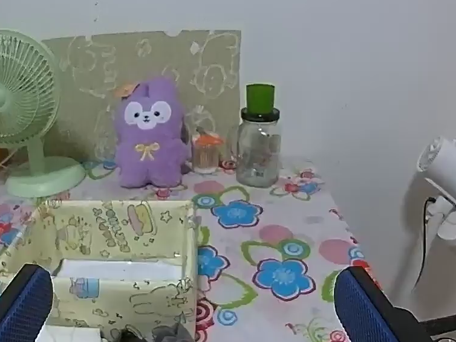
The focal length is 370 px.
**Question:** Before I do anything, I need to know how wide the purple plush toy is. I need it in meters. Number only.
**Answer:** 0.127

**Question:** Which sits closer to the camera, the pale yellow fabric box or the green lid, in this frame?
**Answer:** pale yellow fabric box

**Question:** When you look at this picture and think about how far things are from the camera, which would you say is nearer, the green desk fan or the purple plush toy?
**Answer:** green desk fan

